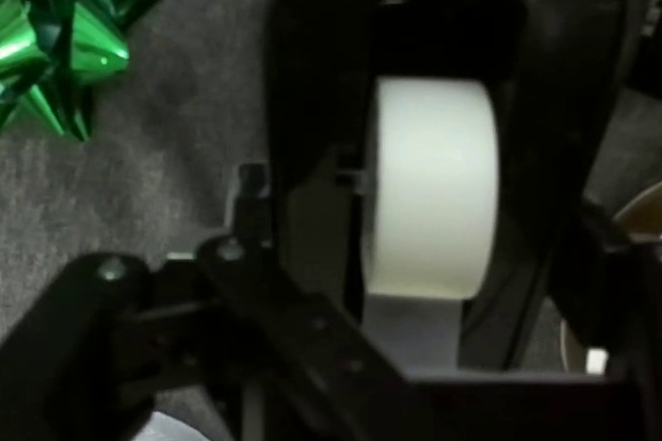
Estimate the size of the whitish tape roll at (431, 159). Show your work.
True size ≈ 4.0 cm
Edges: (425, 297), (437, 80)
Size in the image = sqrt((437 - 425)^2 + (297 - 80)^2) = 217 px
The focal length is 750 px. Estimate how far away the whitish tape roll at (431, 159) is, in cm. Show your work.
Distance from the camera = focal length * true size / size in the image = 750 * 4.0 / 217 = 13.8 cm
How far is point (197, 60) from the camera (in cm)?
19.0
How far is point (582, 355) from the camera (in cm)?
18.9
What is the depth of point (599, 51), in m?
0.124
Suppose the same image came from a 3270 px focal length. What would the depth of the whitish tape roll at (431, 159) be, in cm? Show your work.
Distance from the camera = focal length * true size / size in the image = 3270 * 4.0 / 217 = 60.3 cm
